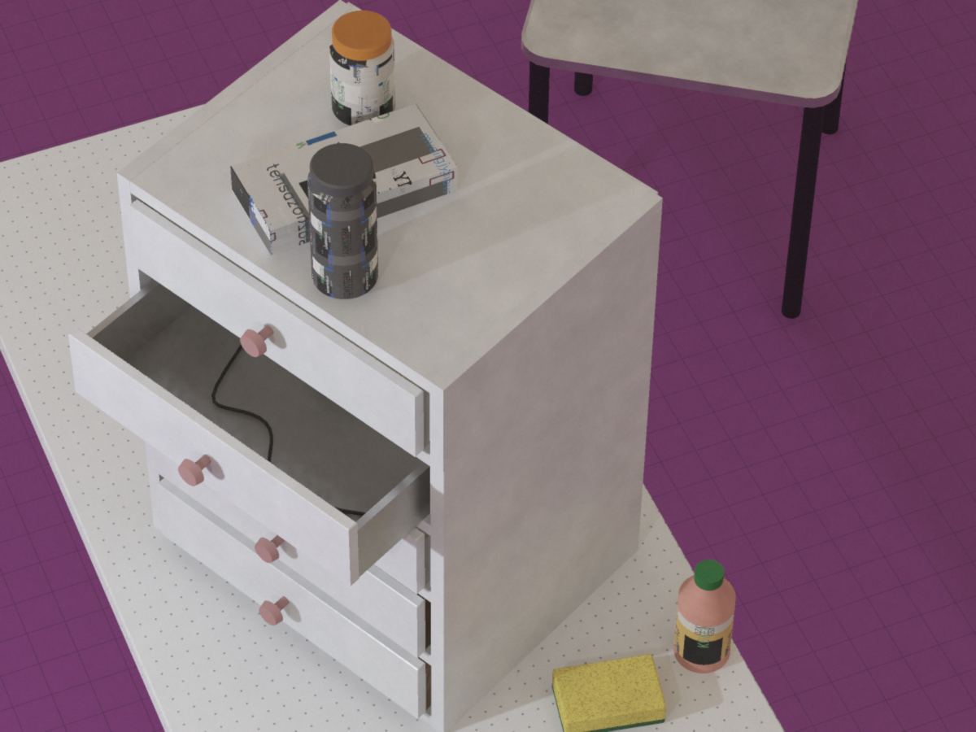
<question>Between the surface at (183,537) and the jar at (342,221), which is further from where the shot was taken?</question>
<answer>the surface at (183,537)</answer>
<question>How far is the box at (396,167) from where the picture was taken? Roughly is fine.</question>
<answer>3.3 m</answer>
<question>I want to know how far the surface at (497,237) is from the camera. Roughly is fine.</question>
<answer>3.2 m</answer>
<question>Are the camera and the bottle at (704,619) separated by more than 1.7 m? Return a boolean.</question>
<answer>true</answer>
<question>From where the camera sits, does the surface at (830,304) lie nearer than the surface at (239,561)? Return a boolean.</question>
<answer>false</answer>
